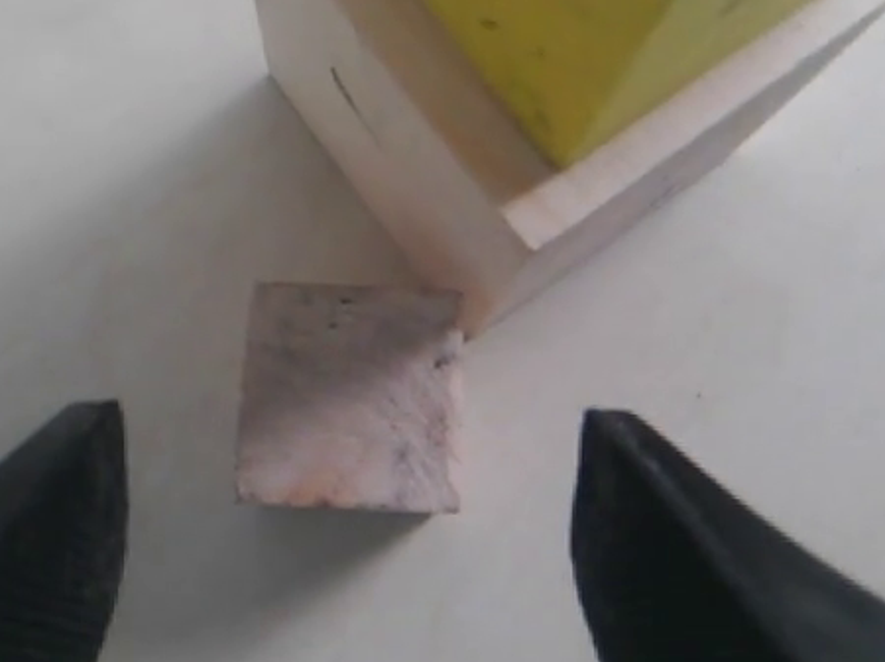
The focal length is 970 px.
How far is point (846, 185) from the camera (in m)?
0.224
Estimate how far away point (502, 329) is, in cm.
21.4
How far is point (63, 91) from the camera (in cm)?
23.0
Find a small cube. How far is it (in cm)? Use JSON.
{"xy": [351, 370], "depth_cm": 17.2}
